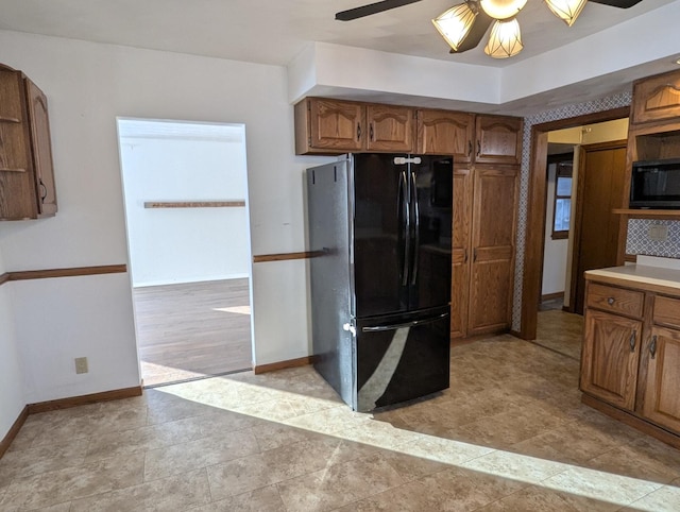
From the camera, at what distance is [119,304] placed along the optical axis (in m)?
2.85

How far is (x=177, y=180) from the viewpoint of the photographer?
6988 mm

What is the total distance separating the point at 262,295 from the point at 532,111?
297 centimetres

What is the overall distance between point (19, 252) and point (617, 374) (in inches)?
156

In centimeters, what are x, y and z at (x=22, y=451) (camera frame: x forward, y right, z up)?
(229, -186, -115)

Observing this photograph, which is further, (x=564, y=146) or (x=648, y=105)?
(x=564, y=146)

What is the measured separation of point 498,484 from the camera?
6.53ft

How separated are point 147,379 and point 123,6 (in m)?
2.64

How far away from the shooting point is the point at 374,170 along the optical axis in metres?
2.50

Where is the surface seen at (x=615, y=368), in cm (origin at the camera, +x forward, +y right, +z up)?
(248, 175, -71)

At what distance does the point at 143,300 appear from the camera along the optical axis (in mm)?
5891

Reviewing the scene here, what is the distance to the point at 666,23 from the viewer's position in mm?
2225

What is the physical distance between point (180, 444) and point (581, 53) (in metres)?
3.64

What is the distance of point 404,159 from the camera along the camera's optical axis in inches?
100

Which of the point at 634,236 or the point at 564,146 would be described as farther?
the point at 564,146

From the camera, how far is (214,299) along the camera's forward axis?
593 centimetres

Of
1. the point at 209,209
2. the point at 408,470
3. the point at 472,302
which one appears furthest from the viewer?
the point at 209,209

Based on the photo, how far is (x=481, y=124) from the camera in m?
3.66

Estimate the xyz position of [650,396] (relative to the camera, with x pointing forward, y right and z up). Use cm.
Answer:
(230, 183, -83)

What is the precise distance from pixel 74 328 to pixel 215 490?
1610mm

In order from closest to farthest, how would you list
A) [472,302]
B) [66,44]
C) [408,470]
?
[408,470] < [66,44] < [472,302]

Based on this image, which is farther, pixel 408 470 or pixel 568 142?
pixel 568 142

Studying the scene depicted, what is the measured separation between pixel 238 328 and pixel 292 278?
1479 mm
